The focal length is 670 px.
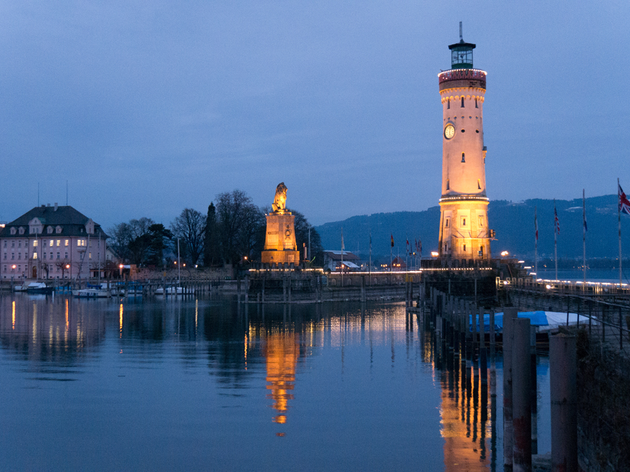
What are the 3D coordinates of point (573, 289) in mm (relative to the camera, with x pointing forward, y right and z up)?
(43314, 16679, -3475)

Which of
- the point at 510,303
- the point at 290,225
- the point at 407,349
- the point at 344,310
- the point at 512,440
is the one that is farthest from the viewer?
the point at 290,225

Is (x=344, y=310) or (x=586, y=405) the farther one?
(x=344, y=310)

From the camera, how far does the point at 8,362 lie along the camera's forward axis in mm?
31838

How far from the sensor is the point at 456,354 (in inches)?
1334

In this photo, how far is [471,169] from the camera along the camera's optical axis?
66.6 m

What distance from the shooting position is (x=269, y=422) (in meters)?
20.2

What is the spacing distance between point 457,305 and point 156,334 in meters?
21.3

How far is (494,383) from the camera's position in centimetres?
2142

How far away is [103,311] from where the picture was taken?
66332mm

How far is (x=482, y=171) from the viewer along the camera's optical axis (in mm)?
67379

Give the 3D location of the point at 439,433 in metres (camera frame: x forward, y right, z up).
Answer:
(19.37, 3.60, -5.72)

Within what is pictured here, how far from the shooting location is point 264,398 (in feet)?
76.9

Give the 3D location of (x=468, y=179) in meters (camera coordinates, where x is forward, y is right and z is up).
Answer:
(66.61, 15.21, 5.63)

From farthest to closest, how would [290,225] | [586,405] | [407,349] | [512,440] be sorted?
[290,225], [407,349], [512,440], [586,405]

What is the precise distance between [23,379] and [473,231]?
4877cm

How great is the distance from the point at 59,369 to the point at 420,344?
780 inches

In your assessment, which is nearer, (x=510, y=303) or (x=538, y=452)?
(x=538, y=452)

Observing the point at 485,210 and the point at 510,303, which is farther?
the point at 485,210

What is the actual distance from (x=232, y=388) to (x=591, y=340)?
14.6 metres

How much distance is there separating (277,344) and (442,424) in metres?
19.7

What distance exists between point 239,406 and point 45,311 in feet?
162

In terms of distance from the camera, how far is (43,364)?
31.3m
